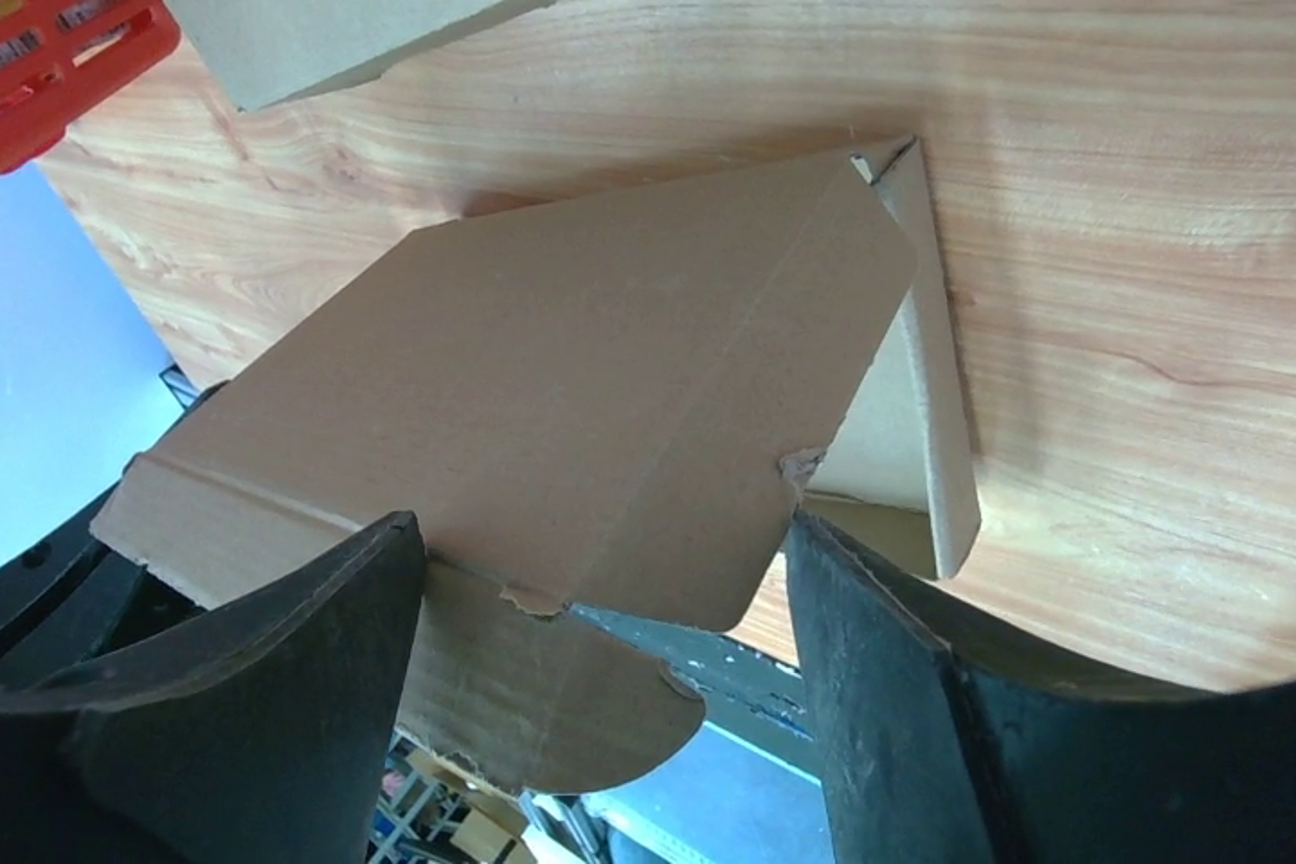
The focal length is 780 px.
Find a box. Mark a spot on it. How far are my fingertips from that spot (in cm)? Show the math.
Where the fingertips would meet: pixel (571, 521), depth ≈ 14.9 cm
Box: pixel (580, 386), depth ≈ 16.7 cm
Forward = object depth - fingertip depth = 16.7 - 14.9 = 1.8 cm
Right of the fingertips ≈ 0.1 cm
Down from the fingertips ≈ -2.7 cm
Total distance = √(forward² + right² + down²) = √(1.8² + 0.1² + (-2.7)²) = 3.2 cm
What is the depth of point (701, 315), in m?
0.17
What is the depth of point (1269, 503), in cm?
21.2
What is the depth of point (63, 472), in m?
0.75
